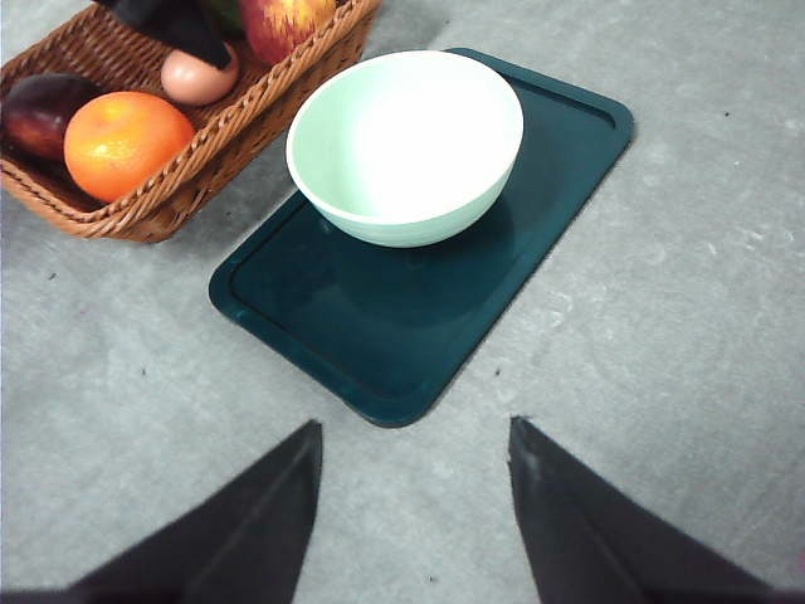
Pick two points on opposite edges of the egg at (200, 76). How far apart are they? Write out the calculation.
Physical span ~ 5.5 cm
Opposite edges: (161, 81), (238, 72)
Apparent span = sqrt((238 - 161)**2 + (81 - 72)**2) = 78 px
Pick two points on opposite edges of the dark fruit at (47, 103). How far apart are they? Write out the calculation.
Physical span ~ 5.8 cm
Opposite edges: (22, 148), (65, 73)
Apparent span = sqrt((65 - 22)**2 + (148 - 73)**2) = 86 px
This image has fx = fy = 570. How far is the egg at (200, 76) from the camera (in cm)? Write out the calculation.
Distance = focal length * physical span / apparent span = 570 * 5.5 / 78 = 40.2 cm
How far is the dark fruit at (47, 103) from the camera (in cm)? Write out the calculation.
Distance = focal length * physical span / apparent span = 570 * 5.8 / 86 = 38.4 cm
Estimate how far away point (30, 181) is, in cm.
33.4
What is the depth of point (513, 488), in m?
0.12
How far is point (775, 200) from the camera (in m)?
0.34
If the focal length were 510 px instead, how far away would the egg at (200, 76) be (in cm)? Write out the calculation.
Distance = focal length * physical span / apparent span = 510 * 5.5 / 78 = 36.0 cm
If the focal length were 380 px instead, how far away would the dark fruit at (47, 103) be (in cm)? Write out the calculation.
Distance = focal length * physical span / apparent span = 380 * 5.8 / 86 = 25.6 cm
